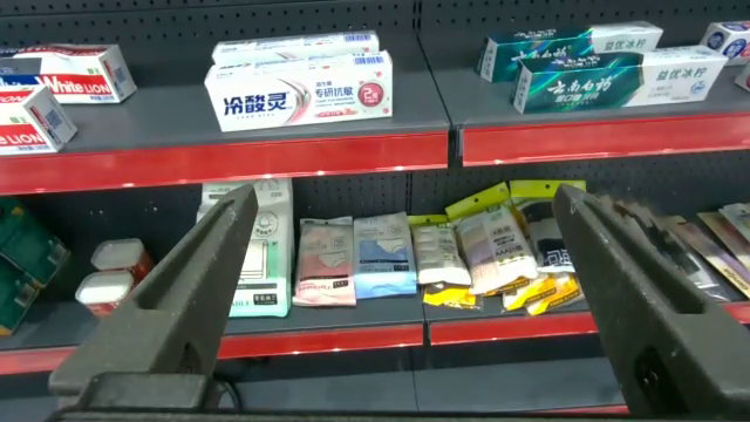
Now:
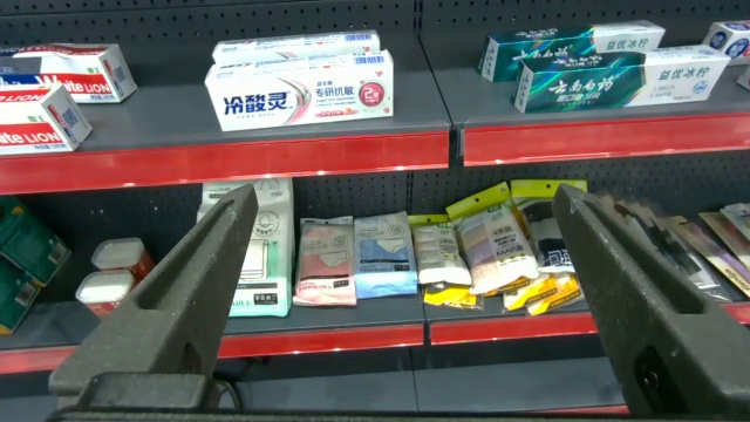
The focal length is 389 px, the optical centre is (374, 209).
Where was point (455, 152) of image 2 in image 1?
[454, 153]
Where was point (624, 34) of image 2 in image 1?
[622, 35]
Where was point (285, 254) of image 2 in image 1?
[285, 255]
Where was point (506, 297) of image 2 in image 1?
[506, 297]
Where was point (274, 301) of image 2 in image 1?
[274, 302]
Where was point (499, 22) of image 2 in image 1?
[498, 23]
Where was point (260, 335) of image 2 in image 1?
[260, 336]
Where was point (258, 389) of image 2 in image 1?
[258, 390]
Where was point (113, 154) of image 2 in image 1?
[113, 154]
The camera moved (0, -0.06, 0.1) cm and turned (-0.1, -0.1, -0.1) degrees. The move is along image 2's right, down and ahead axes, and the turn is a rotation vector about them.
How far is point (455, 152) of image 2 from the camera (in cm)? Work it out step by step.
In image 1: (454, 153)
Lens distortion: small
With the camera's turn undone = (454, 153) rotated by (0.1, 0.1, 0.1) degrees = (455, 152)
Parallax in x = 455 - 455 = 0 px, too small to triangulate
Estimated depth: about 41.3 cm
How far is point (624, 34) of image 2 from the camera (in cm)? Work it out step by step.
In image 1: (622, 35)
Lens distortion: small
With the camera's turn undone = (622, 35) rotated by (0.1, 0.1, 0.1) degrees = (623, 34)
Parallax in x = 623 - 624 = -1 px, too small to triangulate
Estimated depth: about 47.0 cm
